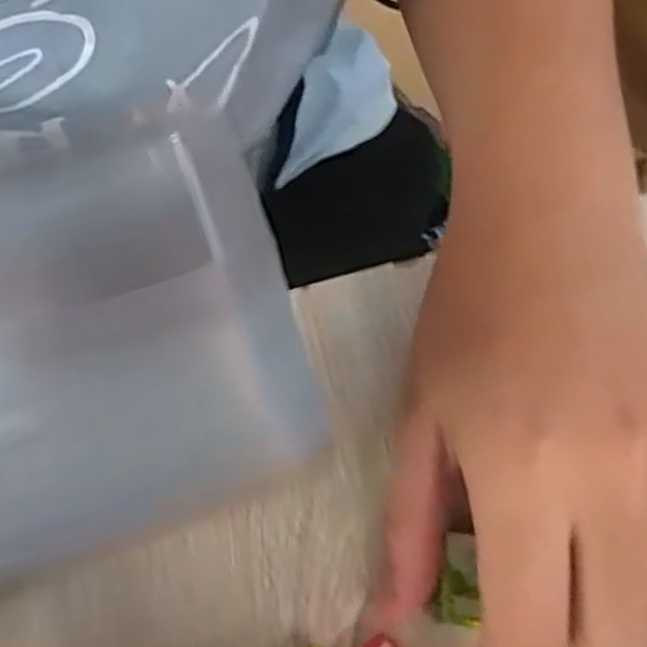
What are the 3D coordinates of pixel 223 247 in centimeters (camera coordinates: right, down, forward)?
(-3.6, -2.8, 28.2)

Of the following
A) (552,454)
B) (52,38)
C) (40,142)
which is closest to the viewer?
(552,454)

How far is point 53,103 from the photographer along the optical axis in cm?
26.9

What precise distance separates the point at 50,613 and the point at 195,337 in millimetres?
95

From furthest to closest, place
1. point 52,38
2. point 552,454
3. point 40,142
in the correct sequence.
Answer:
point 40,142, point 52,38, point 552,454

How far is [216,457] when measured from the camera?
0.843 feet

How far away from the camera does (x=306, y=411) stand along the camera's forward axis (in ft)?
0.863

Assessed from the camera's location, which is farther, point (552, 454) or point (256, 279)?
point (256, 279)

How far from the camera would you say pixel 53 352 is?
0.839 feet

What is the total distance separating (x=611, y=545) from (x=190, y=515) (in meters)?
0.126

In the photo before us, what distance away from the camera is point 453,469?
0.741 feet

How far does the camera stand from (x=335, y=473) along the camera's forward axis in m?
0.252

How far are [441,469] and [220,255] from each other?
0.113 metres

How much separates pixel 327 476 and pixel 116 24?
0.165 m

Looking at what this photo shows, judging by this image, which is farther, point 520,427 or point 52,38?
point 52,38

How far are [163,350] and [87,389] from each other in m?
0.027

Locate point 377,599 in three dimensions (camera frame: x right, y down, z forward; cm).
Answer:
(1.6, 8.1, 23.6)

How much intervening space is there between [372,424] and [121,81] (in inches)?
5.88

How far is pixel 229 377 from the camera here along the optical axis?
26.8 centimetres

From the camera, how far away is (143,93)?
28.3 cm

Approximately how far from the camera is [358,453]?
0.253 m

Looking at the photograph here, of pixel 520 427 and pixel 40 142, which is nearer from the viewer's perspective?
pixel 520 427

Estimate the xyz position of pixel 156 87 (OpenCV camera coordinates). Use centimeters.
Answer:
(-6.2, -8.8, 28.5)
